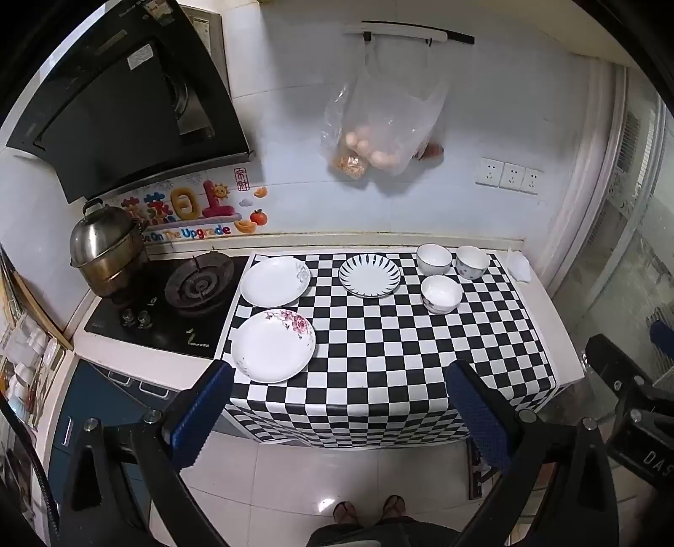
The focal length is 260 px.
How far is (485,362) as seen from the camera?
20.53 inches

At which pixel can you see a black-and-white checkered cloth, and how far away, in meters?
(379, 358), 0.554 meters

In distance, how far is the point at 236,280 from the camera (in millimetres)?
744

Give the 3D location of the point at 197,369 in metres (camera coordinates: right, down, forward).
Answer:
(-0.342, 0.209, 0.533)

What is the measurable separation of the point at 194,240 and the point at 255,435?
730mm

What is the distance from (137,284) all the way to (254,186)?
1.836 feet

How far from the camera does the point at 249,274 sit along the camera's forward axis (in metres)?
0.748

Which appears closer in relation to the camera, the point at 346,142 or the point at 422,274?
the point at 346,142

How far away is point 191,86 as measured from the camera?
0.375 m

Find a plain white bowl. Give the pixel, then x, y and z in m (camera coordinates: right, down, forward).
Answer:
(441, 294), at (0.292, 0.030, 0.679)

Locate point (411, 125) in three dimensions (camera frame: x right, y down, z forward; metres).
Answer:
(0.189, -0.407, 0.544)

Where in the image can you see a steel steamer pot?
[105,249]

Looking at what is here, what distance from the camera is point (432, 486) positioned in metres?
0.910

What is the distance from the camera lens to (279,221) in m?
0.804

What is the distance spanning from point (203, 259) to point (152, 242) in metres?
0.351

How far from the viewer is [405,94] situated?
493 millimetres

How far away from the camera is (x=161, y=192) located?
69.8 cm

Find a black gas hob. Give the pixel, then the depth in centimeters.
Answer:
(168, 307), 67.1 centimeters

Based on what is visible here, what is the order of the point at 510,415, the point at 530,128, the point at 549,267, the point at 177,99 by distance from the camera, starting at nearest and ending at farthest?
the point at 510,415 < the point at 177,99 < the point at 530,128 < the point at 549,267

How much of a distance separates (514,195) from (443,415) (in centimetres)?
74.9

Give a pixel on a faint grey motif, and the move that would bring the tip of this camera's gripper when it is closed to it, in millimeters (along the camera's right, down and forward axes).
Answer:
(303,274), offset (-100, -63, 614)

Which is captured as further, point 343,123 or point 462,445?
point 462,445
